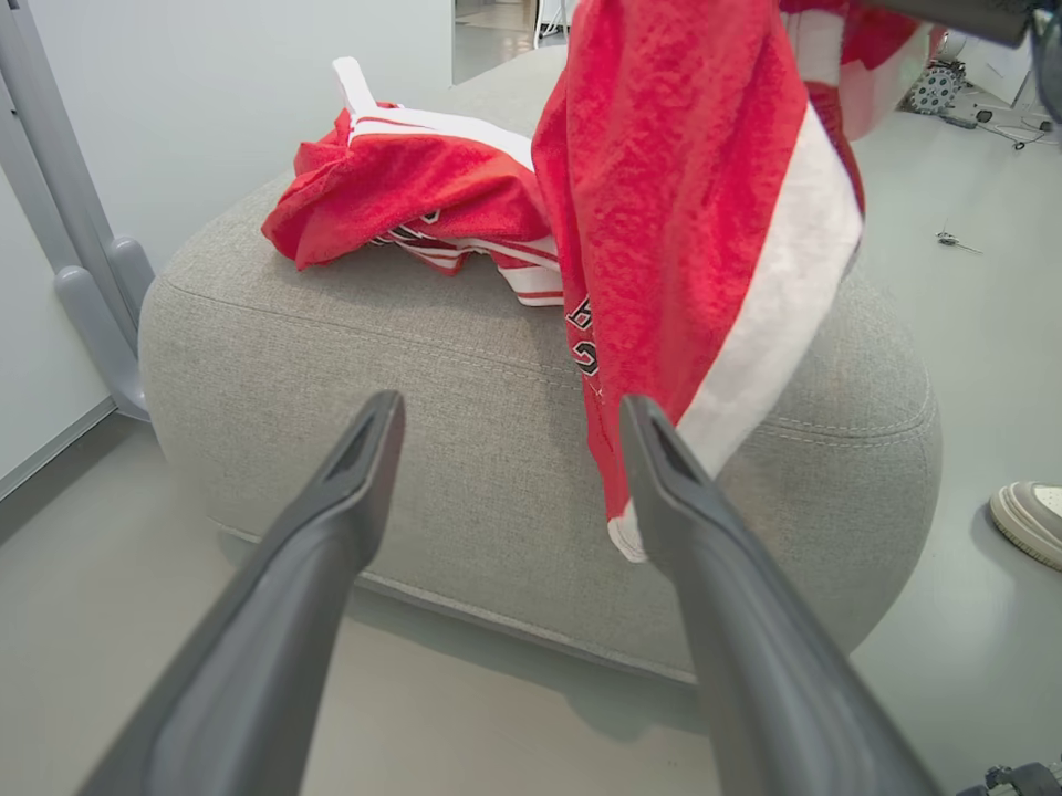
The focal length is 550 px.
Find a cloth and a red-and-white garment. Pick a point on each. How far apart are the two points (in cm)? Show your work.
Cloth: at (695, 161), depth ≈ 18.0 cm
Red-and-white garment: at (414, 180), depth ≈ 29.3 cm
Gap across the image ≈ 11.6 cm
Depth gap = 29.3 − 18.0 = 11.3 cm
Straight-line distance = √(gap across the image² + depth gap²) = √(11.6² + 11.3²) = 16.2 cm
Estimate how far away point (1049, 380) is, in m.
0.86
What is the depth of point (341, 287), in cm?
33.7
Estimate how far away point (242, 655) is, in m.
0.06
